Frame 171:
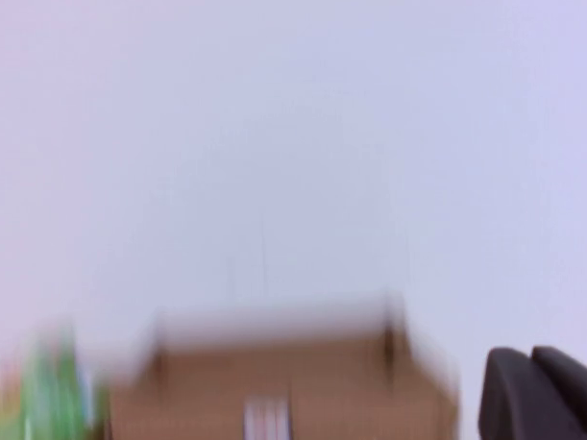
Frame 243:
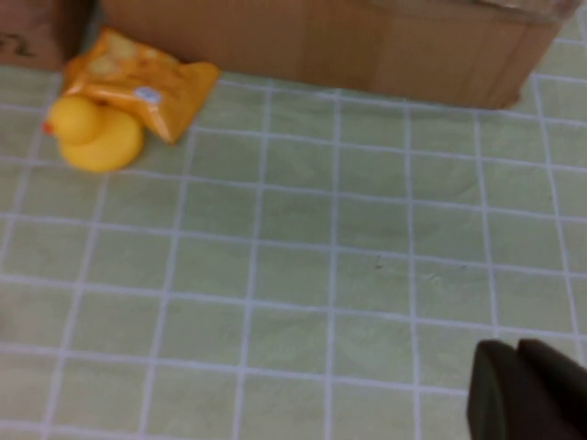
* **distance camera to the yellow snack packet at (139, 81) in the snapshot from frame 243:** 363 mm.
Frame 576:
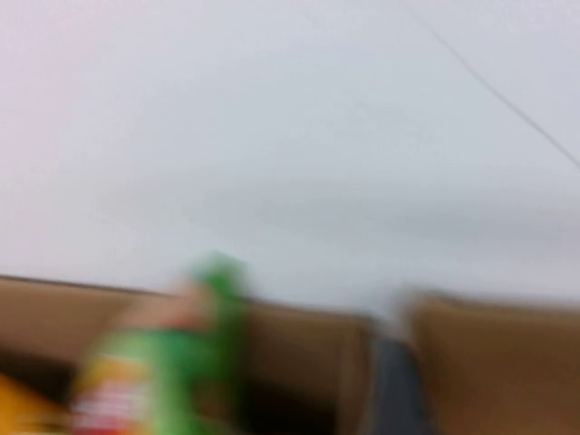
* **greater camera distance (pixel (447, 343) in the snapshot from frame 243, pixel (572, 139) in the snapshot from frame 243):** Pixel (572, 139) in the snapshot from frame 243.
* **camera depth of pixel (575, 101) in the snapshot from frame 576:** 207 mm.
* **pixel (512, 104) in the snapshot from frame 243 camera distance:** 404 mm.
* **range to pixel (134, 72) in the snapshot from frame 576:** 248 mm.
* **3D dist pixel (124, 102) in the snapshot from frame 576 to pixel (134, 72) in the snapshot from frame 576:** 17 mm.
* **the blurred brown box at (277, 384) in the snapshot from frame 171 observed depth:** 475 mm.
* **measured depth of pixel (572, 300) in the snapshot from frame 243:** 348 mm.
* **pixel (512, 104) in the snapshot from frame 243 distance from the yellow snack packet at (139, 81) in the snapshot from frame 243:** 261 mm.
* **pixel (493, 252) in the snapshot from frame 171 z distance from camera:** 667 mm.
